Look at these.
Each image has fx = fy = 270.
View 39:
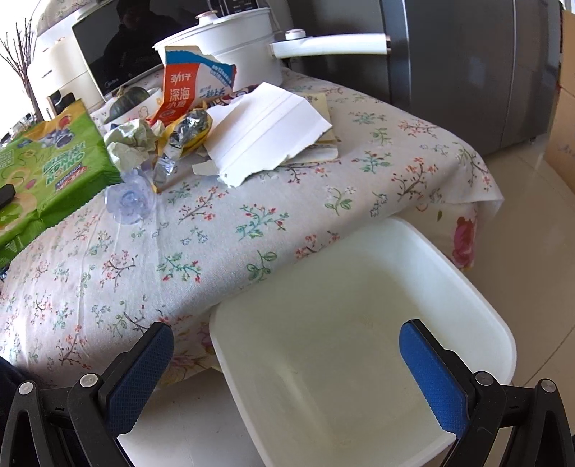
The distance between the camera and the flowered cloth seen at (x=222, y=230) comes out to 23.4 centimeters.
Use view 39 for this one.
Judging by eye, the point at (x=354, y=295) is 36.1 centimeters from the camera.
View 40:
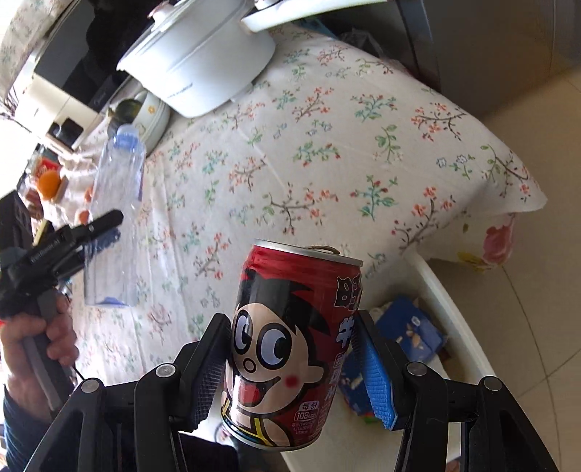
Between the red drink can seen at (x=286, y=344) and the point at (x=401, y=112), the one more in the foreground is the red drink can seen at (x=286, y=344).
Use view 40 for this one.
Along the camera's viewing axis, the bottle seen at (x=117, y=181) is 24.0 centimeters out.
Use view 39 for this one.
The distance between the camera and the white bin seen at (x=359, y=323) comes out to 41.3 centimeters.
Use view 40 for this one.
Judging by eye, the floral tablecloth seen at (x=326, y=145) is 25.9 centimeters from the camera.
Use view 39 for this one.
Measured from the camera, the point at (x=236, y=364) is 22.2 centimeters away.
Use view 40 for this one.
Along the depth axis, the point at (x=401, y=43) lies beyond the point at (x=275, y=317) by 28.7 centimeters.
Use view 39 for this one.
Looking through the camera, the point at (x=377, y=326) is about 40.8 centimeters away.
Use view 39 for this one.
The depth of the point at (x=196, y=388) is 44.1 centimeters.
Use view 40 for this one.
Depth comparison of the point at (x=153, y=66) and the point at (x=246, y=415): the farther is the point at (x=153, y=66).
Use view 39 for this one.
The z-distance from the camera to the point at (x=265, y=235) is 21.6 centimeters.
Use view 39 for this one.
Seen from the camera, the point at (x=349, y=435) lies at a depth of 31.8 centimeters.
